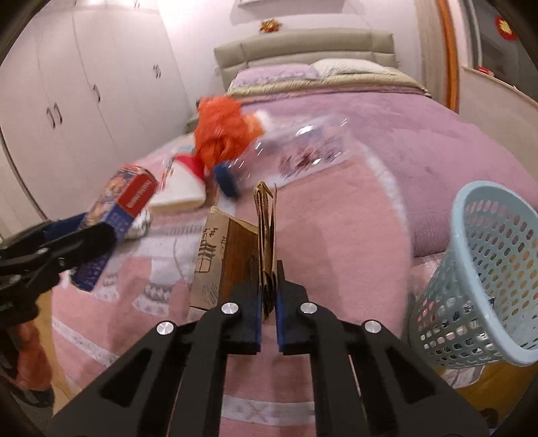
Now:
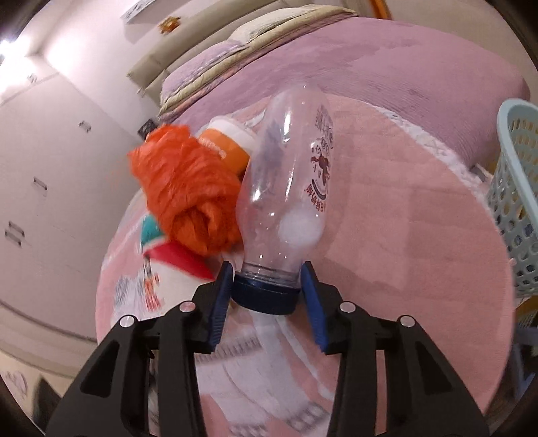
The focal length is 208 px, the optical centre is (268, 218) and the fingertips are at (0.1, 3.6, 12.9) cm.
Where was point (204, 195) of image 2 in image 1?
[230, 133]
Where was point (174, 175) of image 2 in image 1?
[220, 118]
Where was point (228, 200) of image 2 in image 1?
[240, 144]
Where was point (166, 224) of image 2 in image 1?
[200, 142]
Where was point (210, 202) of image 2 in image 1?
[230, 139]
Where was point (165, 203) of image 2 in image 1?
[207, 130]
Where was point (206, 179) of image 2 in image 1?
[236, 127]
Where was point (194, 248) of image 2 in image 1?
[206, 162]
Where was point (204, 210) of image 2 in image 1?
[225, 142]
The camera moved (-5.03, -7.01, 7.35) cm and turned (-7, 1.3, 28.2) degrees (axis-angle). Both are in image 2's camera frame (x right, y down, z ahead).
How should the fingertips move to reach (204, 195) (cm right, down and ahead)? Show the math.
Same point in image 1: (230, 133)
Lens distortion: too large to triangulate
Estimated depth ≈ 12.7 cm
Right of the camera ≈ -4.1 cm
Down from the camera ≈ -1.4 cm
Offset = (right, down, depth) - fingertips = (-4.1, -1.4, 12.7) - (0.1, 3.6, 12.9) = (-4.2, -5.0, -0.2) cm
Between the fingers? no
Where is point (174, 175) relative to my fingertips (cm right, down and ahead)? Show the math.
Same point in image 1: (220, 118)
Lens distortion: too large to triangulate
Estimated depth ≈ 12.5 cm
Right of the camera ≈ -6.2 cm
Down from the camera ≈ -2.8 cm
Offset = (right, down, depth) - fingertips = (-6.2, -2.8, 12.5) - (0.1, 3.6, 12.9) = (-6.3, -6.4, -0.4) cm
Between the fingers? no
